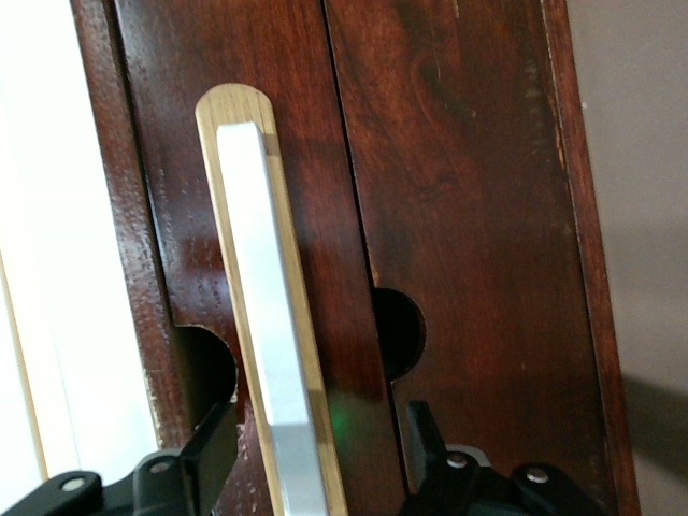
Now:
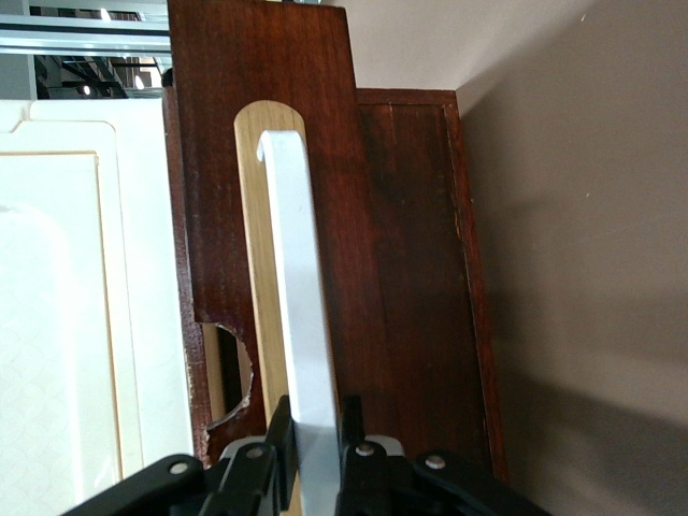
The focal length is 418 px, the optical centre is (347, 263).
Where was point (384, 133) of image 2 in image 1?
[439, 0]
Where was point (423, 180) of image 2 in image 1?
[503, 76]
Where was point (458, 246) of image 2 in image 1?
[562, 181]
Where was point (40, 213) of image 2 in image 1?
out of view
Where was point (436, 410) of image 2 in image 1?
[535, 431]
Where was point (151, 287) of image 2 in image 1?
[80, 276]
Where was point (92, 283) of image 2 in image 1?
out of view
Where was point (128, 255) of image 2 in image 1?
[37, 226]
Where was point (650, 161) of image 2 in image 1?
out of view
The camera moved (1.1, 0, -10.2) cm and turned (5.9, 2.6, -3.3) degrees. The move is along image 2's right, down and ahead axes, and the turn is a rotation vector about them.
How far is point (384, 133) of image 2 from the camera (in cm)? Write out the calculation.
In image 1: (439, 0)
Lens distortion: small
Without the rotation = (439, 0) rotated by (-5.9, -2.6, 3.3) degrees = (428, 63)
Disparity in y = 63 - 133 = -70 px
Pixels from centre = 63 - 263 = -200 px
Depth = (focal length * move down - pixels from centre * move ahead) / disparity = (418 * 0 - (-200) * (-10.2)) / (-70) = (0 - 2040) / (-70) = -2040 / (-70) = 29.1 cm
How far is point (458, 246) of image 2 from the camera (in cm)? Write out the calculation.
In image 1: (562, 181)
Lens distortion: small
Without the rotation = (562, 181) rotated by (-5.9, -2.6, 3.3) degrees = (539, 238)
Disparity in x = 539 - 458 = 81 px
Pixels from centre = 539 - 347 = 192 px
Depth = (focal length * move right - pixels from centre * move ahead) / disparity = (418 * 1.1 - 192 * (-10.2)) / 81 = (459.8 - (-1958.4)) / 81 = 2418.2 / 81 = 29.9 cm
